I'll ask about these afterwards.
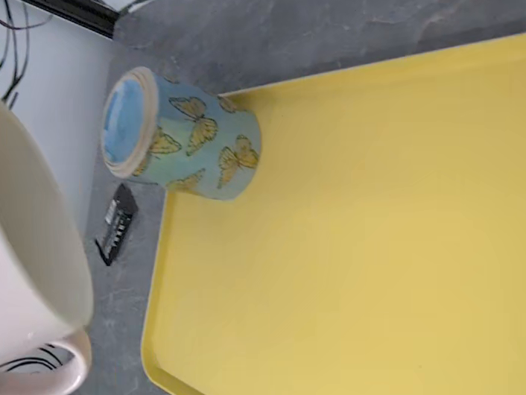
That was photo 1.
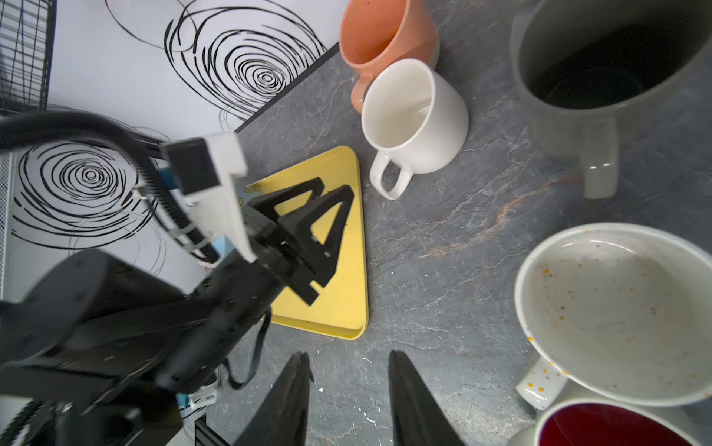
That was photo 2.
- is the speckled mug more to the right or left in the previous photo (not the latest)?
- Left
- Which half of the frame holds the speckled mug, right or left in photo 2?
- Right
